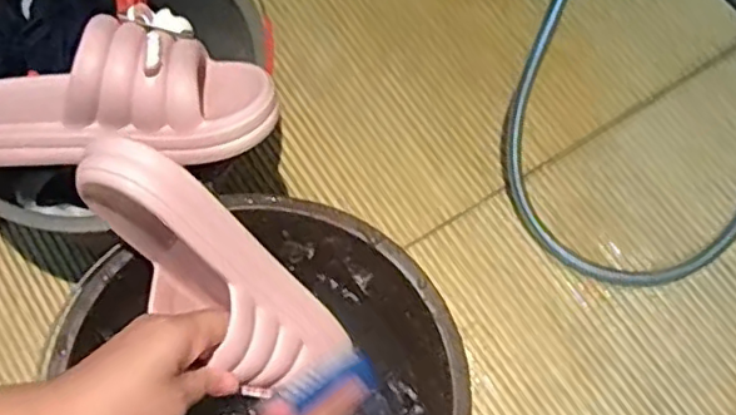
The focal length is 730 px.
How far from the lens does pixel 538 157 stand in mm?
770

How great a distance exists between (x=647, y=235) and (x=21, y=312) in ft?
2.031

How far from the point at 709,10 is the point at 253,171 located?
1.753ft

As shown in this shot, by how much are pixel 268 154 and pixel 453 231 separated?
0.201 metres

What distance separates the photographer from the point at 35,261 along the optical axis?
678mm

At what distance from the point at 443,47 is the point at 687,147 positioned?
10.56 inches

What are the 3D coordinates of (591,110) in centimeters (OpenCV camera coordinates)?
(22.8, -9.9, 80.5)

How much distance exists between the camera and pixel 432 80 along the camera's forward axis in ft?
2.587

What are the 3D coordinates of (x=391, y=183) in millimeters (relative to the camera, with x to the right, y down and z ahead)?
(21, -23, 749)

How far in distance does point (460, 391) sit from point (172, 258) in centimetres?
21.8

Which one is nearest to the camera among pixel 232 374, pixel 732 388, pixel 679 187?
pixel 232 374

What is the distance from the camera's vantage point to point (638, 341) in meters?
0.718

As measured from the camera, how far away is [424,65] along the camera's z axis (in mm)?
794

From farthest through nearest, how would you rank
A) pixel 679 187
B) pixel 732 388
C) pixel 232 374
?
pixel 679 187 > pixel 732 388 > pixel 232 374

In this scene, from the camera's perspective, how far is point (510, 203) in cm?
75.4

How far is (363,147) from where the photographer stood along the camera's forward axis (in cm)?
75.8

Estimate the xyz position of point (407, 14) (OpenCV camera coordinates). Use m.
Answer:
(0.039, -0.208, 0.817)

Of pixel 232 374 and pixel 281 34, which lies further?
pixel 281 34

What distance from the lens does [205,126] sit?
19.57 inches

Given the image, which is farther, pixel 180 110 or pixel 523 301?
pixel 523 301

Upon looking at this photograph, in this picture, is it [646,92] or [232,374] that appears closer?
[232,374]

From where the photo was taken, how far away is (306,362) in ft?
1.642

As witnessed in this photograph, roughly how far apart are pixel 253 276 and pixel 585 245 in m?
0.401
